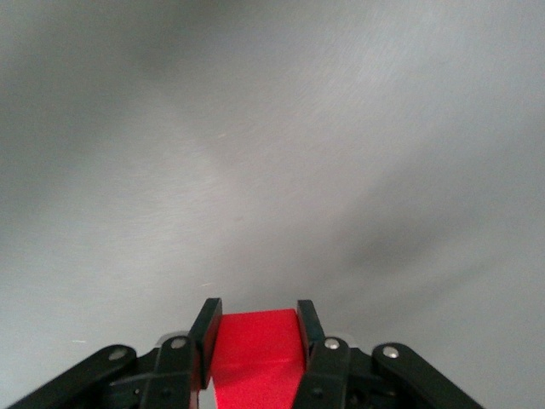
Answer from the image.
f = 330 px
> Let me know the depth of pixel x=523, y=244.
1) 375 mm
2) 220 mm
2)
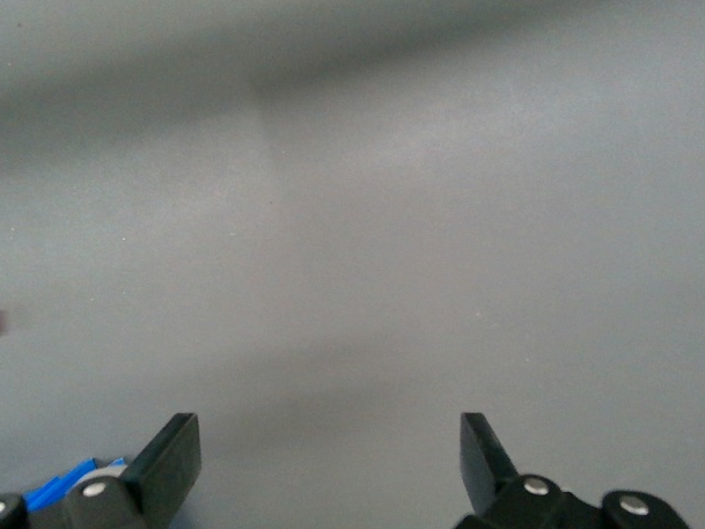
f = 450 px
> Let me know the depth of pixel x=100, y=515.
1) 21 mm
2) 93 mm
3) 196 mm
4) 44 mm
2)
